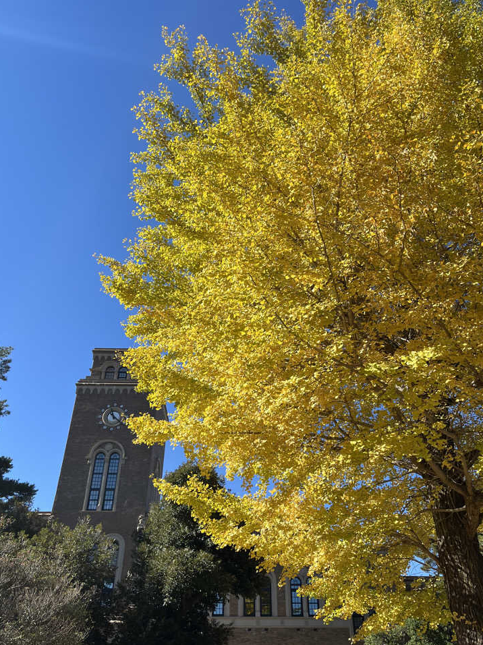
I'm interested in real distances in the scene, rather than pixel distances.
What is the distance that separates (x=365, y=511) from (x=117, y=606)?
14.9 meters

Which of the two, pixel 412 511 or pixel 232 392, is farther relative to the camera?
pixel 412 511

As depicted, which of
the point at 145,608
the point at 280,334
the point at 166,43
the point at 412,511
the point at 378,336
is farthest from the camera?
the point at 145,608

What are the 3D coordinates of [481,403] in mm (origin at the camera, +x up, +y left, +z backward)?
(-915, -2723, -5334)

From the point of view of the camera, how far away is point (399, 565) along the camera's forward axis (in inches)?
292

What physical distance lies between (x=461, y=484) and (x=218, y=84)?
7403mm

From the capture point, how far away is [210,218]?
773 cm

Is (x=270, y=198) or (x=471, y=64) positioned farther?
(x=471, y=64)

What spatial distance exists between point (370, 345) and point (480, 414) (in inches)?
88.0

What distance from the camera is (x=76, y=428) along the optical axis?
32362mm

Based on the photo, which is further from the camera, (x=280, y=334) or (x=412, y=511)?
(x=412, y=511)

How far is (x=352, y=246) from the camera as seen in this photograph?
5265 mm

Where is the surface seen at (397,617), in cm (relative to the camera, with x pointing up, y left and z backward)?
(-451, -239, -721)

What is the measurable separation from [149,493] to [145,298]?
25557 mm

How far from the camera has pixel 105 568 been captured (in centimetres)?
1879

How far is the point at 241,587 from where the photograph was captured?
55.8 ft

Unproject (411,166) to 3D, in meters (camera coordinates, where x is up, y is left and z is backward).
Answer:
(1.68, -1.84, -5.10)

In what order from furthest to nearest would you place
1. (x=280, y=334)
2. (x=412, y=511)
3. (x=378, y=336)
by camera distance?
(x=412, y=511) → (x=378, y=336) → (x=280, y=334)

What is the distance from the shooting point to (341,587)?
282 inches

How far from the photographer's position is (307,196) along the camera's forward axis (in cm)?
561

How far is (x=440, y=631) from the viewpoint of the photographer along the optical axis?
19767 millimetres

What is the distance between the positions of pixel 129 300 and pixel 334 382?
16.4ft

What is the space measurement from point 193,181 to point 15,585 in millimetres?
12574
